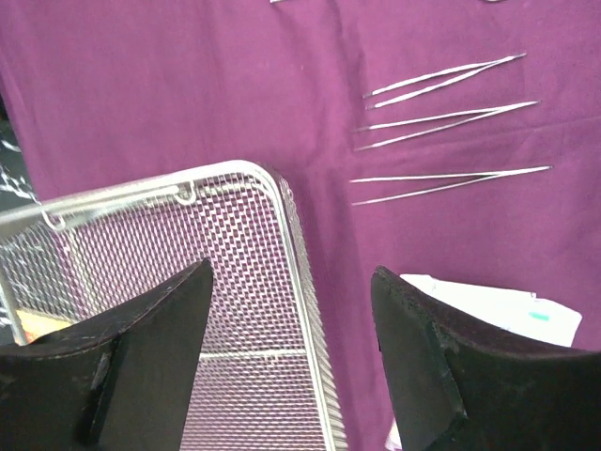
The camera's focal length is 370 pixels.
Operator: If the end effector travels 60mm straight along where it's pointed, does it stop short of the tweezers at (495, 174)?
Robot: Yes.
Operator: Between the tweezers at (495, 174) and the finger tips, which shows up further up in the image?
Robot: The tweezers at (495, 174).
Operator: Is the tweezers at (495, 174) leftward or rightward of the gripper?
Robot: Right.
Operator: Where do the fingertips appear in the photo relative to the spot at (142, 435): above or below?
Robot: Above.
